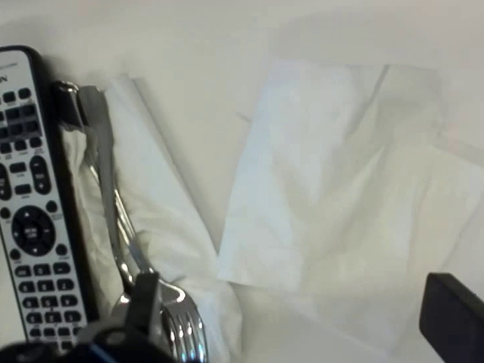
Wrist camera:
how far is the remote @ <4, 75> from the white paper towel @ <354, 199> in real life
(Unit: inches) 8 in
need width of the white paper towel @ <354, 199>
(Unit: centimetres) 11 cm
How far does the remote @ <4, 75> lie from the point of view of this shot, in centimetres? 26 cm
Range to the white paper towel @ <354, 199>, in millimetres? 233 mm
